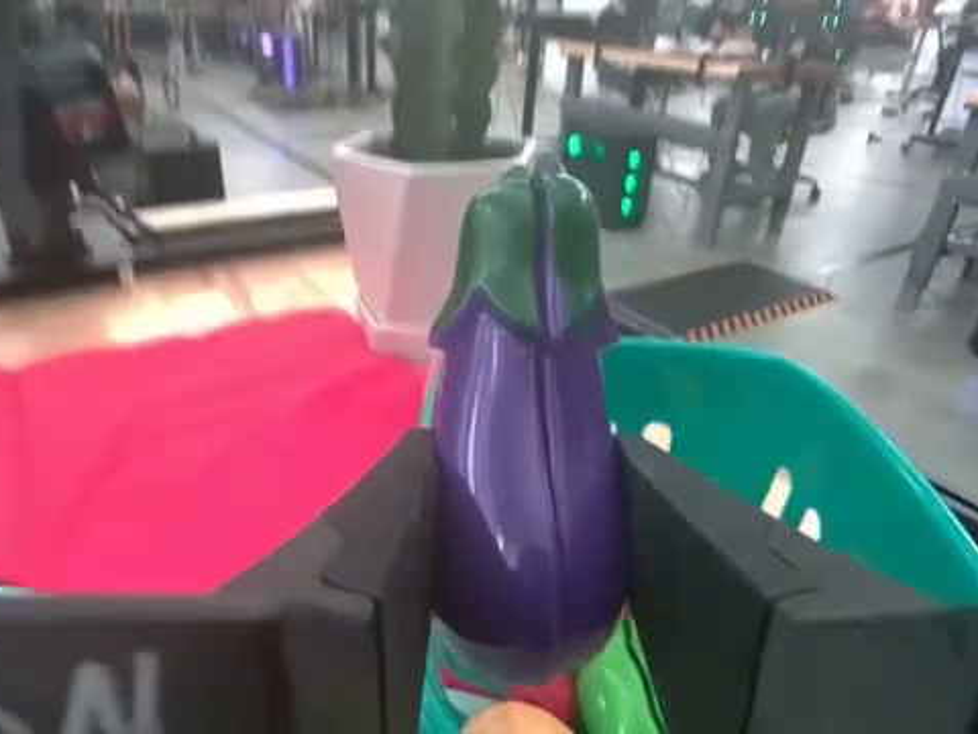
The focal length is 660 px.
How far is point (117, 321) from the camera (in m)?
0.511
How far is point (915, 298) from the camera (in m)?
2.888
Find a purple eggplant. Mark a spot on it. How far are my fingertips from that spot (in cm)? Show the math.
Where the fingertips would meet: at (522, 476), depth ~ 10.9 cm
Purple eggplant: at (524, 427), depth ~ 9.4 cm
Forward = object depth - fingertip depth = 9.4 - 10.9 = -1.5 cm
Right of the fingertips ~ -0.1 cm
Down from the fingertips ~ -1.0 cm
Straight-line distance = sqrt(forward**2 + right**2 + down**2) = sqrt((-1.5)**2 + (-0.1)**2 + (-1.0)**2) = 1.8 cm
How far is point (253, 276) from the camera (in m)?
0.601
